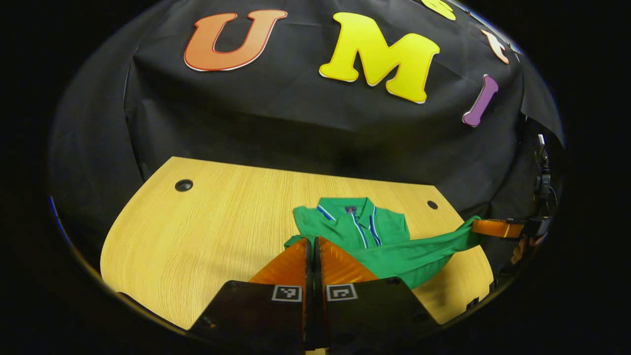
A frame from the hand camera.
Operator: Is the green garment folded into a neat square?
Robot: No, it is loosely laid out with a part stretched off to the right.
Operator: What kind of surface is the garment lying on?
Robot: It is lying on a tabletop with a light wood-grain finish.
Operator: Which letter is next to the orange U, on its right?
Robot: A yellow M
Operator: Check: the green shirt located at x=367, y=231 nearer than 0.5 m to camera?
Robot: yes
Operator: Judging from the image, how far is the green shirt located at x=367, y=231 from point x=356, y=136 in meters? Use a full sentence.
Robot: Taking depth into account, the green shirt located at x=367, y=231 and point x=356, y=136 are 0.289 m apart.
